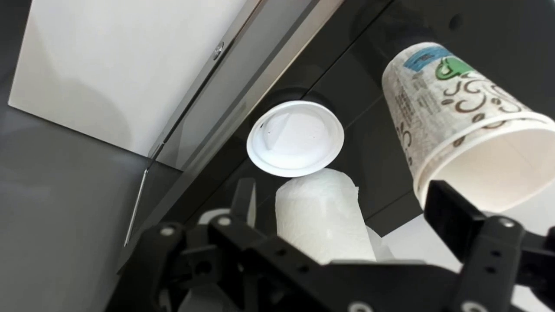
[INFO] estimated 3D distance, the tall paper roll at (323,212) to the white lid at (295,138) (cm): 8.1
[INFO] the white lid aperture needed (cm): 9.2
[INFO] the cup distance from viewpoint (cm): 19.5
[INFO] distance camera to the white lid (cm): 32.0
